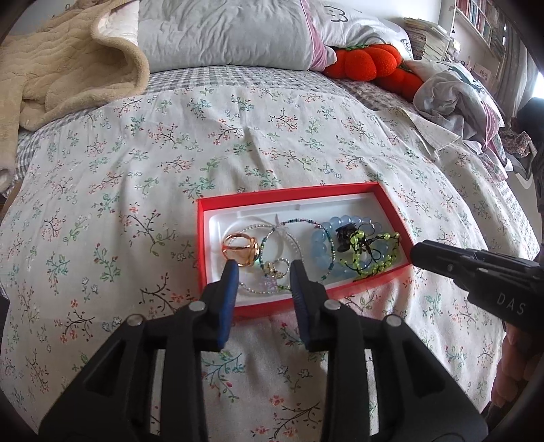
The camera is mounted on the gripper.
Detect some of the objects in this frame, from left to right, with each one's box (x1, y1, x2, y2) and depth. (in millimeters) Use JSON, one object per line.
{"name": "red box", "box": [197, 182, 413, 318], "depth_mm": 169}
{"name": "rose gold ring", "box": [222, 233, 259, 267], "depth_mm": 153}
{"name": "red plush toy", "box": [323, 44, 423, 102], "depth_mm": 514}

